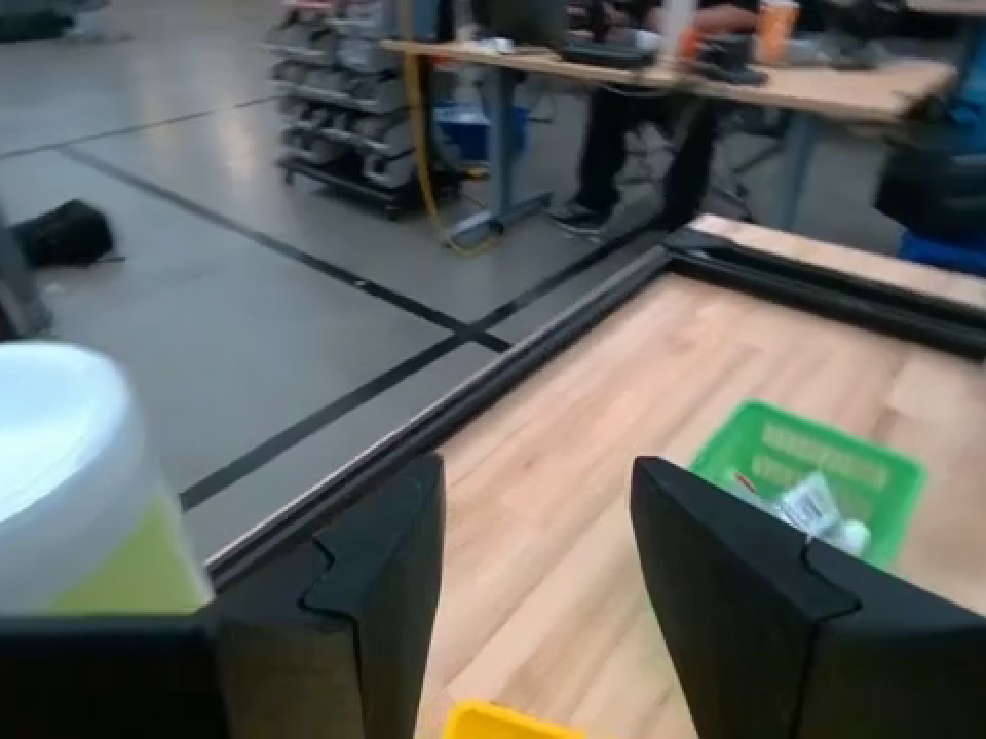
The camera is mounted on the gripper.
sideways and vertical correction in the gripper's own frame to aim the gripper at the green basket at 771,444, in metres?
right 0.185 metres, down 0.142 metres
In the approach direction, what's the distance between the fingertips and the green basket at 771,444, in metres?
0.311 metres
